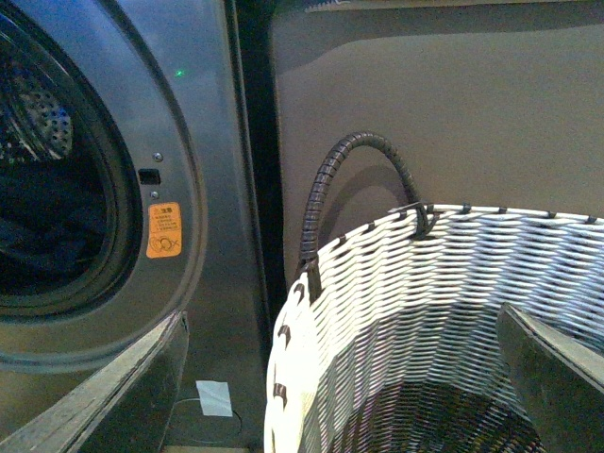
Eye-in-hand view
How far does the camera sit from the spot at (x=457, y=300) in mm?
399 millimetres
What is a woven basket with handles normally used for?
It is normally used for holding and carrying things such as clothes.
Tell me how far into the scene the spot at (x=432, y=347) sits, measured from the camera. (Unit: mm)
437 millimetres
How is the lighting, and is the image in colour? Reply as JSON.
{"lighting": "dim", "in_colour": true}
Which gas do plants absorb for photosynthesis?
Carbon dioxide
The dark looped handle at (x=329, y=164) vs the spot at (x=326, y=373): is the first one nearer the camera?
yes
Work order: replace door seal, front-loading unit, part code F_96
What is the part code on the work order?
The part code is F_96.
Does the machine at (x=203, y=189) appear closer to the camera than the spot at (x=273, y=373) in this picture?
no
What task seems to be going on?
It looks like laundry is being moved between a basket and a front-loading machine.
